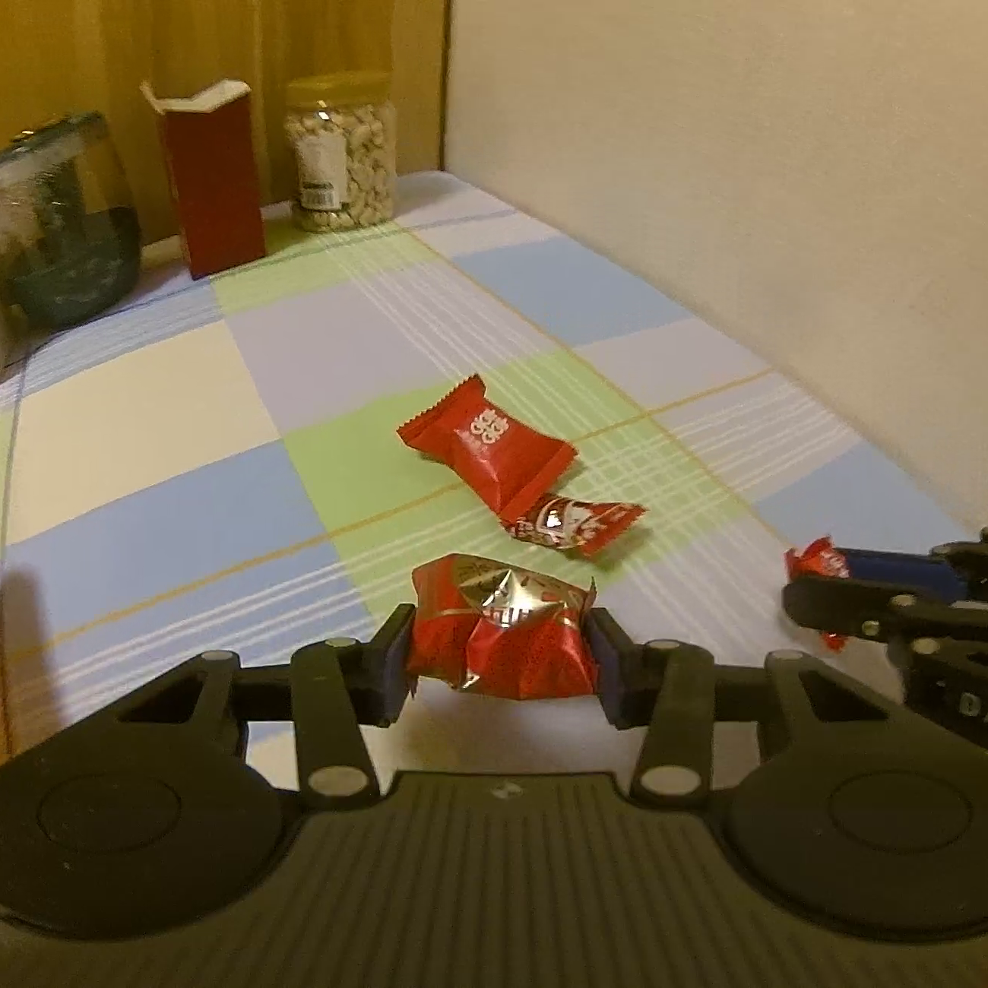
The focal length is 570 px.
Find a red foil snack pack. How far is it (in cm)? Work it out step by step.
Pixel: (509, 461)
Edges: (437, 403), (545, 489)
Span in the image = √((545 - 437)² + (489 - 403)²) = 138 px
Physical span ≈ 6.2 cm
Depth = focal length × physical span / span in the image = 570 × 6.2 / 138 = 25.6 cm
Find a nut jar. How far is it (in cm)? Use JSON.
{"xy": [340, 121], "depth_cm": 37.9}
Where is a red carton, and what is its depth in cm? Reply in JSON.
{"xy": [205, 128], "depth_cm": 30.8}
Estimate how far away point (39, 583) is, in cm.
19.8
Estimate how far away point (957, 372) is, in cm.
23.3
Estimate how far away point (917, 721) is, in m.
0.060
